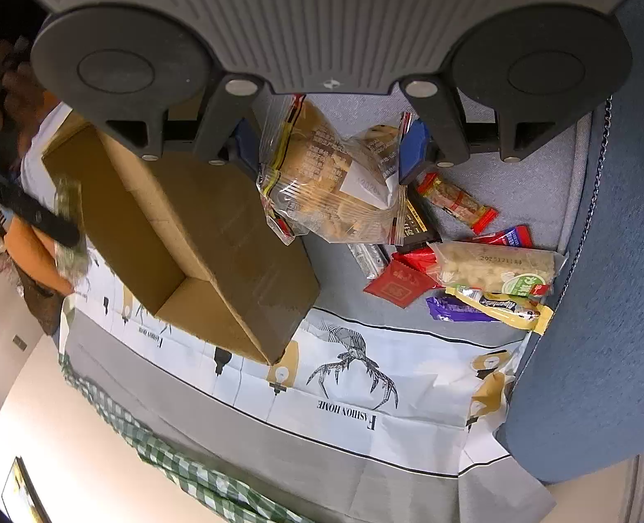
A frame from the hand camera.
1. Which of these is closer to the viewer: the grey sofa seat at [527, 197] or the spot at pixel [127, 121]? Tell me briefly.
Pretty sure it's the spot at pixel [127, 121].
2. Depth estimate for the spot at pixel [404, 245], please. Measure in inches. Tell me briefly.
I'd say 11.8 in.
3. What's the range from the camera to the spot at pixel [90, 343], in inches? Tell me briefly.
About 36.5 in.
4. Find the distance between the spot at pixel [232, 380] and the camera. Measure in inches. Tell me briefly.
The depth is 25.4 in.
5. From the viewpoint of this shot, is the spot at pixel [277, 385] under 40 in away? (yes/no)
yes
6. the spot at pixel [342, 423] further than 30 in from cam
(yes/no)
no
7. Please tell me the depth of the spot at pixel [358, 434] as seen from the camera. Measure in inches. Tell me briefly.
About 19.5 in.
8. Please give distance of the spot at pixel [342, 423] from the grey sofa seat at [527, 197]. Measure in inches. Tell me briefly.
They're about 19.4 in apart.
